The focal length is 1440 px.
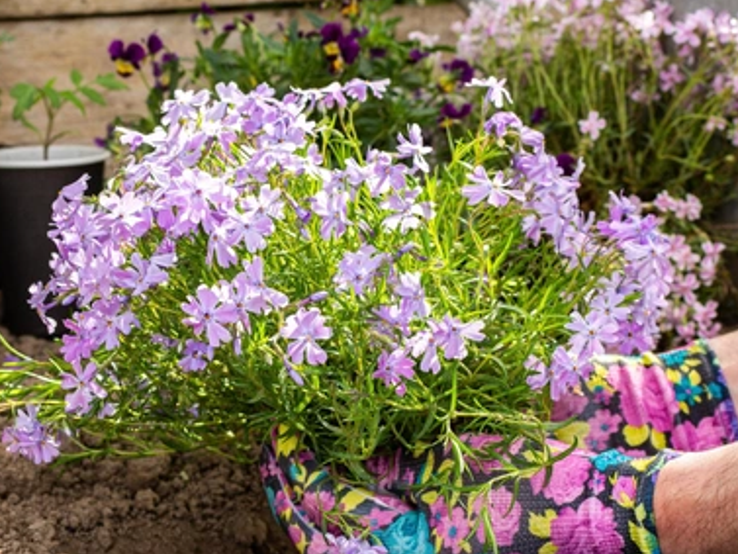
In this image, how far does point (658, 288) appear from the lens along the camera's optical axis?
172cm

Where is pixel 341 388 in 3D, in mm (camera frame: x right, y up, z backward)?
(-30, -121, -1558)

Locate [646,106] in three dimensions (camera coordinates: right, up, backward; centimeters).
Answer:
(51, 31, -269)

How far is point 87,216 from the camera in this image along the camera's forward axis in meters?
1.53

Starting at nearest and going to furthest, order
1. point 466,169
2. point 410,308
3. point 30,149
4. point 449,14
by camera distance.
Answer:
point 410,308
point 466,169
point 30,149
point 449,14

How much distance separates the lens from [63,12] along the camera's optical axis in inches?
111

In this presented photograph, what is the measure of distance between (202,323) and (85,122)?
1.53m

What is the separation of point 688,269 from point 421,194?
0.98 m

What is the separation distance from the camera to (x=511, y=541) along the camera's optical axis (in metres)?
1.61

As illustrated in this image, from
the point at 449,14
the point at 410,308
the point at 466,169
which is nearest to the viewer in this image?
the point at 410,308

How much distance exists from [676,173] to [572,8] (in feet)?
1.18

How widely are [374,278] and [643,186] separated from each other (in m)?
1.25

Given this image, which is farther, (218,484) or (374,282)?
(218,484)

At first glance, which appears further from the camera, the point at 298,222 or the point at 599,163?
the point at 599,163

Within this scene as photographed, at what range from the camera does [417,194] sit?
5.18ft

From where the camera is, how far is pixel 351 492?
5.31 ft

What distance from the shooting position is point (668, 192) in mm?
2666

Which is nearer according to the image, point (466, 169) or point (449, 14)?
point (466, 169)

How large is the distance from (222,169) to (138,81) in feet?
4.61

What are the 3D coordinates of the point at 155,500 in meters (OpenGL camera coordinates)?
(-0.29, -0.30, -1.94)

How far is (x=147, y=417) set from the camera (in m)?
1.71

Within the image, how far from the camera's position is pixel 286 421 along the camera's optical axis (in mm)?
1641

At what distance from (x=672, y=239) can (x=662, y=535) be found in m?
0.96
